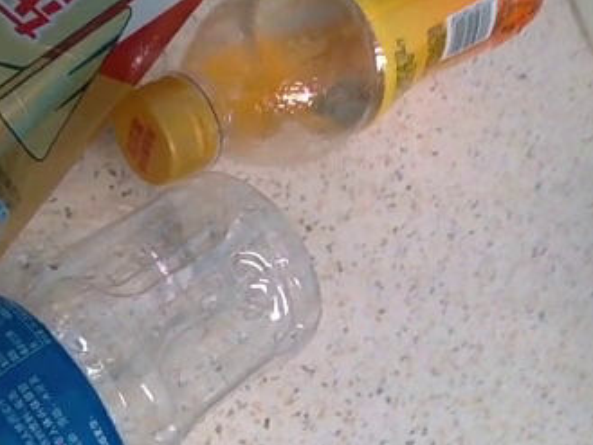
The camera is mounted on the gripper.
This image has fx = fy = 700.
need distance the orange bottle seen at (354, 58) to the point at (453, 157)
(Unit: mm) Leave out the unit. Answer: 130
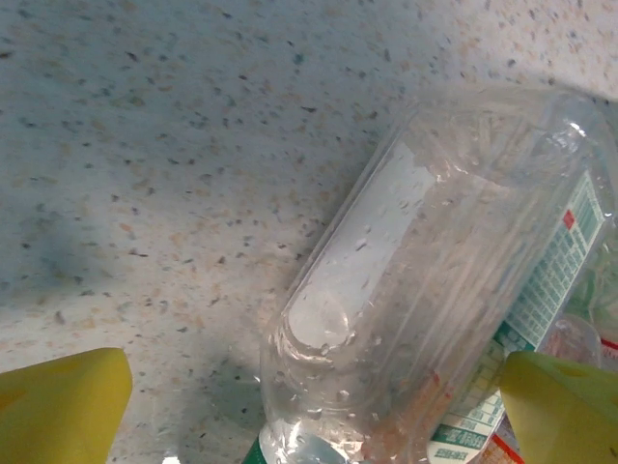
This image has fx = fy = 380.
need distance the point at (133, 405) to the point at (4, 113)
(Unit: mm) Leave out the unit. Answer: 93
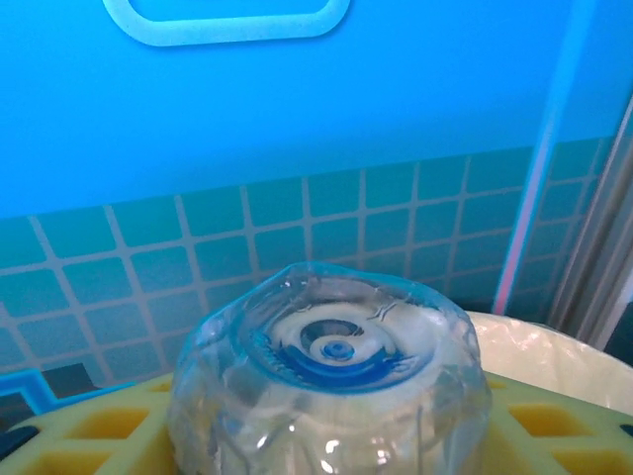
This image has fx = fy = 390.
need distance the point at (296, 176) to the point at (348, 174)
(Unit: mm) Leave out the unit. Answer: 33
